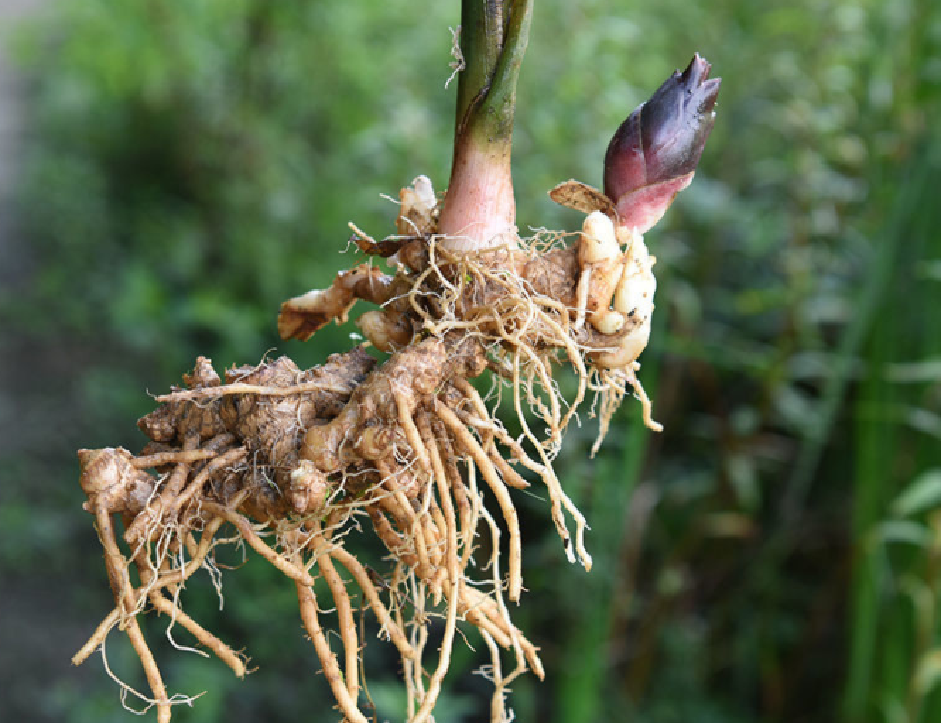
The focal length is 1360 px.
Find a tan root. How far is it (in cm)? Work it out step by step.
Pixel: (383, 452)
Edge pixels: (74, 660), (650, 266)
Span in pixels = sqrt((650 - 74)**2 + (660 - 266)**2) = 698 px
True span ~ 19.0 cm
Depth = focal length * true span / span in pixels = 1360 * 19.0 / 698 = 37.0 cm
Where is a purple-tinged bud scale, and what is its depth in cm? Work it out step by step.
Pixel: (660, 146)
Edge pixels: (619, 223), (705, 61)
Span in pixels = sqrt((705 - 619)**2 + (223 - 61)**2) = 183 px
True span ~ 4.8 cm
Depth = focal length * true span / span in pixels = 1360 * 4.8 / 183 = 35.7 cm
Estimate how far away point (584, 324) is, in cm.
37.7
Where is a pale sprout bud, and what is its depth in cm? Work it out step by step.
Pixel: (596, 240)
Edge pixels: (594, 263), (601, 212)
Span in pixels = sqrt((601 - 594)**2 + (263 - 212)**2) = 51 px
True span ~ 1.4 cm
Depth = focal length * true span / span in pixels = 1360 * 1.4 / 51 = 37.3 cm
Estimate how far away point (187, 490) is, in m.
0.356
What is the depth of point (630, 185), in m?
0.360
